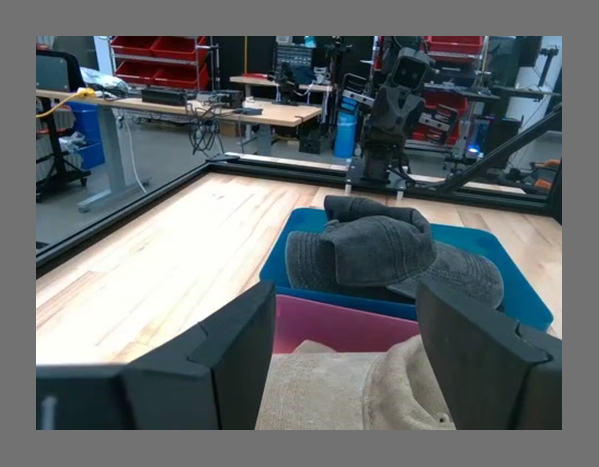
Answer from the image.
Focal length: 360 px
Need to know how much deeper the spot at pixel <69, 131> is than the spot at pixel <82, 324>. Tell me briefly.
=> The spot at pixel <69, 131> is 119.3 inches farther back.
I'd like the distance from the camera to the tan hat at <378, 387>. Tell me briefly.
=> The camera is 8.8 inches from the tan hat at <378, 387>.
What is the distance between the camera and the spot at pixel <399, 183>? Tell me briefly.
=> About 31.7 inches.
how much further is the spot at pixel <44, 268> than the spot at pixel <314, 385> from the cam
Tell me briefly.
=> It's 8.6 inches deeper.
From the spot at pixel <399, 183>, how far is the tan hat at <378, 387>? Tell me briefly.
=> About 25.4 inches apart.
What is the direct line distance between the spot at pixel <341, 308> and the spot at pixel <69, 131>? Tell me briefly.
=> About 153.3 inches apart.
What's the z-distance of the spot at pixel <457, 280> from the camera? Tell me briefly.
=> Somewhere near 13.8 inches.
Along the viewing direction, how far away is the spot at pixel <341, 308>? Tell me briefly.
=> Somewhere near 13.6 inches.
